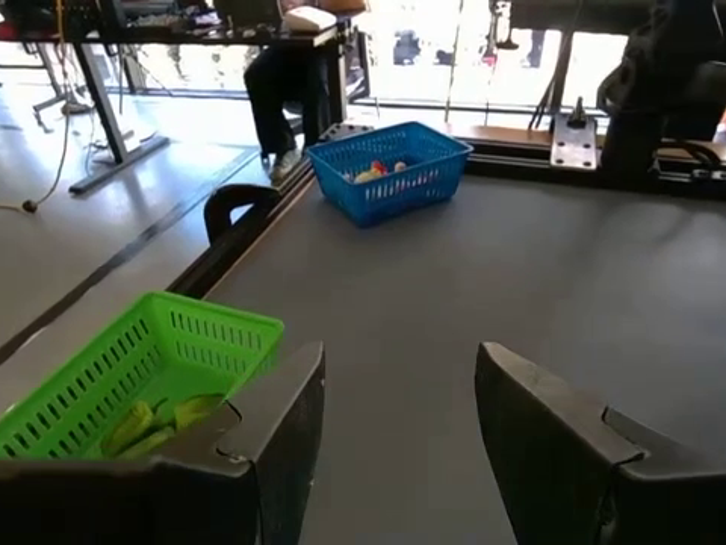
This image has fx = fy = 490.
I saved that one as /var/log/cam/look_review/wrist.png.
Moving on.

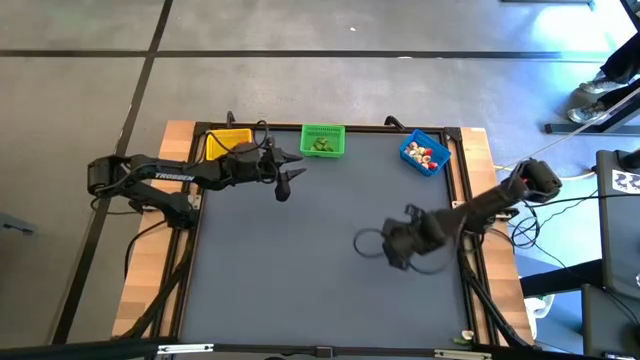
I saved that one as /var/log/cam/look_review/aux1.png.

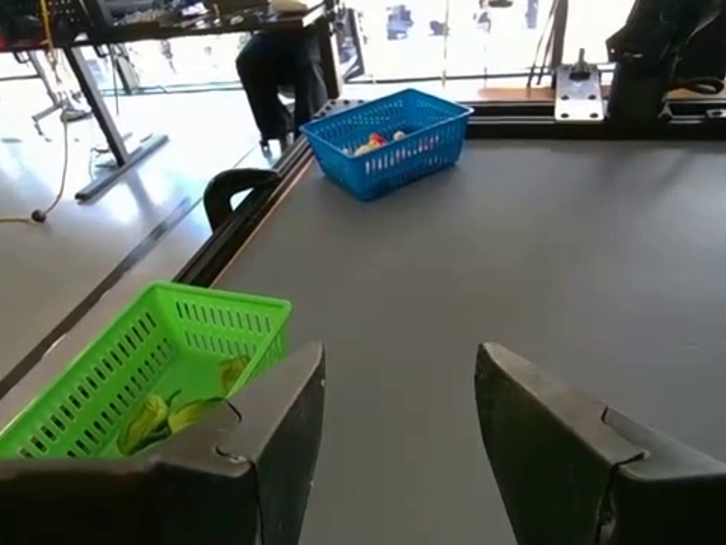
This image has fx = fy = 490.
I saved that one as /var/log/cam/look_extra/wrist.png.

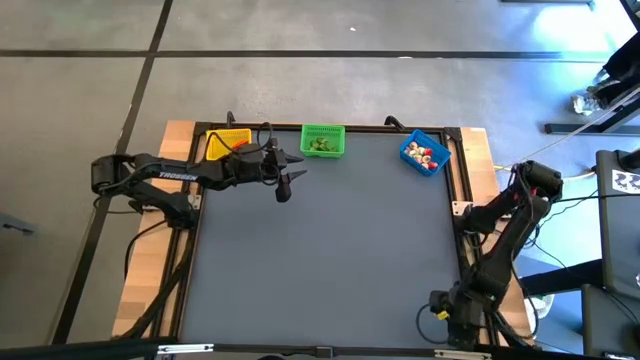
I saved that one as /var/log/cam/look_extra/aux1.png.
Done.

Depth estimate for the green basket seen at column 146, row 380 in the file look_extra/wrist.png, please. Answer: 0.33 meters
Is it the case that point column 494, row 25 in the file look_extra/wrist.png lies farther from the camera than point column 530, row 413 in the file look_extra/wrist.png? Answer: Yes
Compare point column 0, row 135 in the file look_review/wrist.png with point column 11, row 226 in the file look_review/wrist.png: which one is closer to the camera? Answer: Point column 11, row 226 in the file look_review/wrist.png
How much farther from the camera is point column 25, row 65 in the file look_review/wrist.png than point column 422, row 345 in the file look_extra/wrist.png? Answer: 3.43 meters
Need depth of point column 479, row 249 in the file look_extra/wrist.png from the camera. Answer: 0.42 meters
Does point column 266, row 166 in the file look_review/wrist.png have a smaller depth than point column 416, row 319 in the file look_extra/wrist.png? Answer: No
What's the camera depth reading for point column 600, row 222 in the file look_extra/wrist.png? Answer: 0.42 meters
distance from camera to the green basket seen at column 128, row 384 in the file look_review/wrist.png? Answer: 0.33 meters
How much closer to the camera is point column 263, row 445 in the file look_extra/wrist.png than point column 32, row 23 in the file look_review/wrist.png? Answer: 1.98 meters
